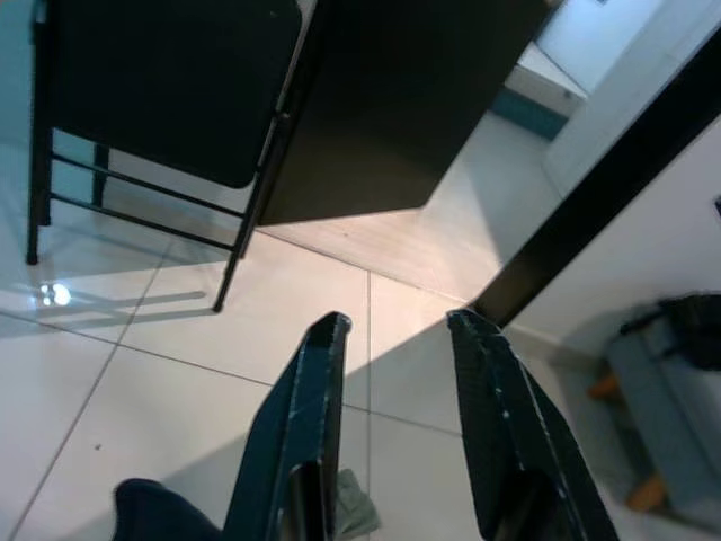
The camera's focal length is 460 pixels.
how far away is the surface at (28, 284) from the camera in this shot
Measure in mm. 900 millimetres.
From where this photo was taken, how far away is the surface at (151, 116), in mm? The surface at (151, 116) sits about 813 millimetres away.
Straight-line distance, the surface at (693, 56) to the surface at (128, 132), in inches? 44.9 inches
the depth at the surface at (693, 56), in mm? 960 millimetres or so.
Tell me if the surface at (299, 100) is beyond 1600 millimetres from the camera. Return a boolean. false
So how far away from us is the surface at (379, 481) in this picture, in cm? I'd estimate 94.5 centimetres.
